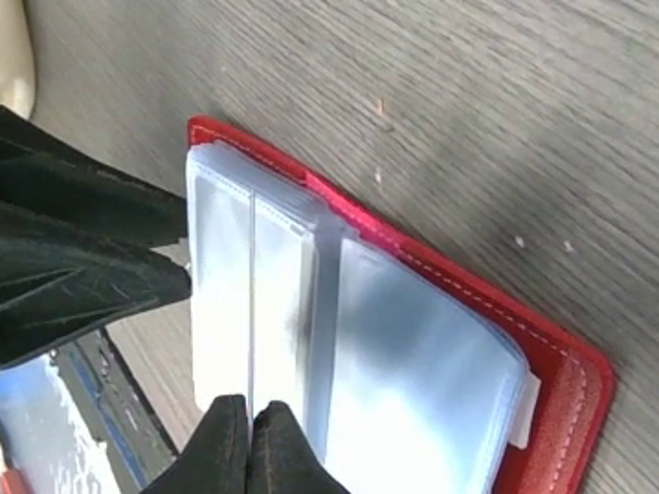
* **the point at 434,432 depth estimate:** 7.2 in
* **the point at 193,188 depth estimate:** 9.2 in
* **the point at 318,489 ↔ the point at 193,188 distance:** 6.0 in
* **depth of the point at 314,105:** 8.2 in
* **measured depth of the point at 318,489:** 3.7 in
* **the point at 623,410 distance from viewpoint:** 5.8 in
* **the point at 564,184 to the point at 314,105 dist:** 3.2 in
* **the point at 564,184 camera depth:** 5.8 in
